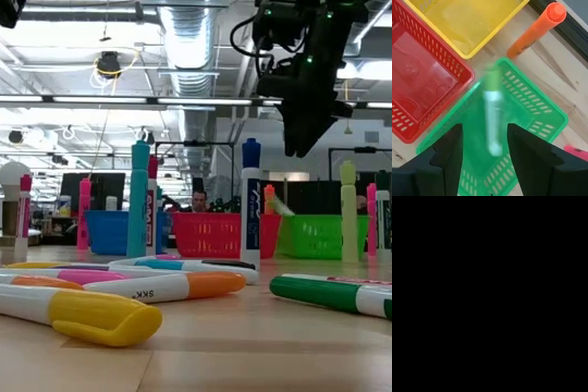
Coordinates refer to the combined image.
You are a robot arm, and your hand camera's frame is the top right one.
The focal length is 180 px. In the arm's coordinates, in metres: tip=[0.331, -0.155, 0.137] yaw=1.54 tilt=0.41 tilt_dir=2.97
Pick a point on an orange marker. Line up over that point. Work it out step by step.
Orange marker: at (533, 32)
Going straight down, the gripper lands at: (469, 115)
Error right in the picture ≈ 0.061 m
Error up in the picture ≈ 0.090 m
Picture right, in the arm's axes = (cos(yaw), sin(yaw)) = (cos(1.54), sin(1.54)) = (0.031, 1.000)
Picture up, in the arm's axes = (-sin(yaw), cos(yaw)) = (-1.000, 0.031)
Move = error right · picture right + error up · picture up = 0.061 · (0.031, 1.000) + 0.090 · (-1.000, 0.031) = (-0.088, 0.064) m
New position = tip + move = (0.331, -0.155) + (-0.088, 0.064) = (0.243, -0.091) m
Distance to move = √((-0.088)² + 0.064²) = 0.109 m
Lined up before the move (within 0.02 m)? 0.109 ≥ 0.02, so no
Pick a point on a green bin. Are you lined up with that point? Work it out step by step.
Green bin: at (533, 116)
Going straight down, the gripper lands at: (469, 115)
Error right in the picture ≈ 0.095 m
Error up in the picture ≈ -0.002 m
Picture right, in the arm's axes = (cos(yaw), sin(yaw)) = (cos(1.54), sin(1.54)) = (0.031, 1.000)
Picture up, in the arm's axes = (-sin(yaw), cos(yaw)) = (-1.000, 0.031)
Move = error right · picture right + error up · picture up = 0.095 · (0.031, 1.000) + (-0.002) · (-1.000, 0.031) = (0.005, 0.095) m
New position = tip + move = (0.331, -0.155) + (0.005, 0.095) = (0.336, -0.060) m
Distance to move = √(0.005² + 0.095²) = 0.095 m
Lined up (within 0.02 m)? 0.095 ≥ 0.02, so no
